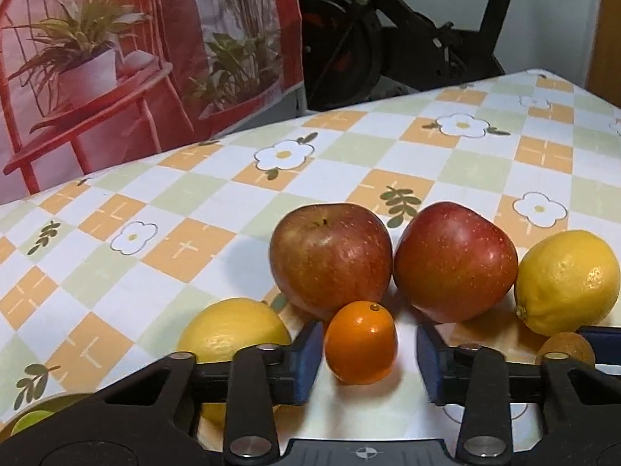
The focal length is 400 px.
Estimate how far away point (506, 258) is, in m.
0.19
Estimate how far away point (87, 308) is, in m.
0.23
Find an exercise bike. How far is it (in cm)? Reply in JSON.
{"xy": [407, 51], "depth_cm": 116.1}
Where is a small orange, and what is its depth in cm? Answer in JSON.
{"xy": [360, 343], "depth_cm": 17.1}
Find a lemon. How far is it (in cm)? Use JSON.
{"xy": [566, 283], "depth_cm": 17.4}
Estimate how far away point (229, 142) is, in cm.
39.3
